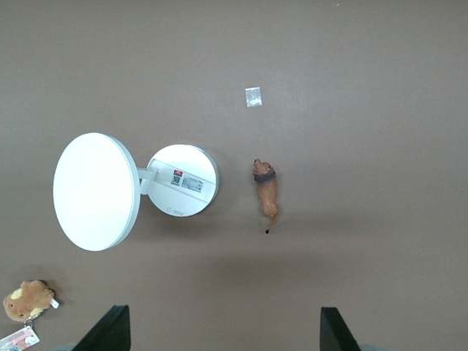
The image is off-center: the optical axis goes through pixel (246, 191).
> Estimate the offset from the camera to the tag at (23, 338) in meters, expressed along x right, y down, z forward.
(-0.417, 0.276, 0.601)
